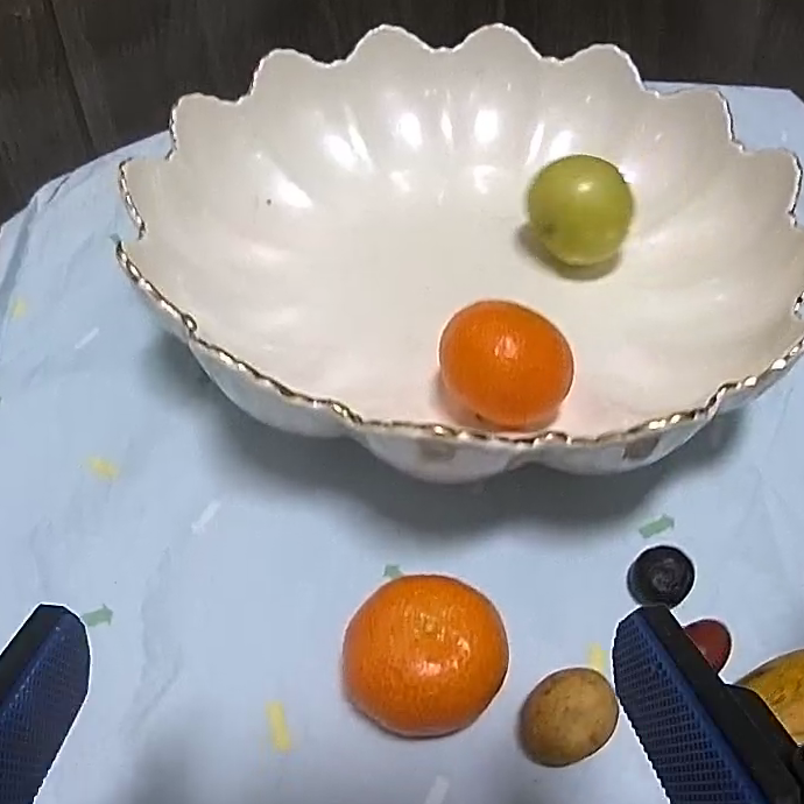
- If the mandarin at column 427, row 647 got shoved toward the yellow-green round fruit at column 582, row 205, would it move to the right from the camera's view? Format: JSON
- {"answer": "yes"}
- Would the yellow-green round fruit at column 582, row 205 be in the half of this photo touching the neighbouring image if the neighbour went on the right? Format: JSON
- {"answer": "yes"}
